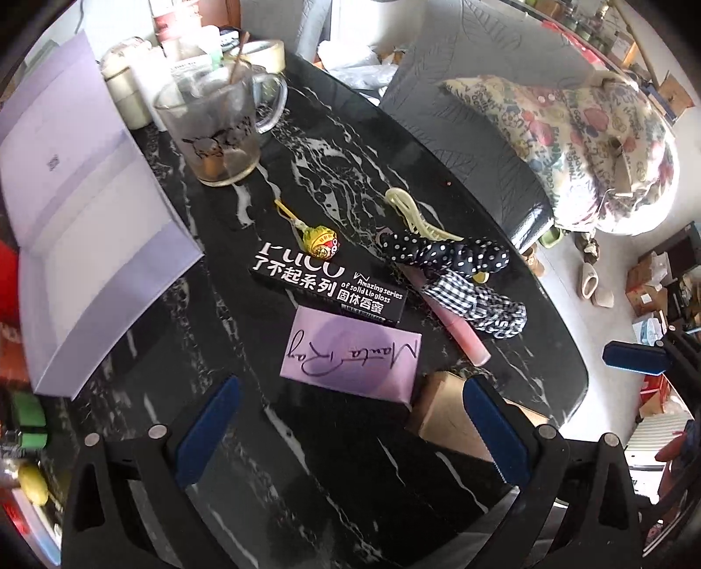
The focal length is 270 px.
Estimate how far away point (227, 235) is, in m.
0.216
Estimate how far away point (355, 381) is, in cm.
17.2
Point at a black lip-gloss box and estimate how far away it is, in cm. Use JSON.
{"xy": [356, 293], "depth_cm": 18.7}
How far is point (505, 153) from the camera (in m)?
0.318
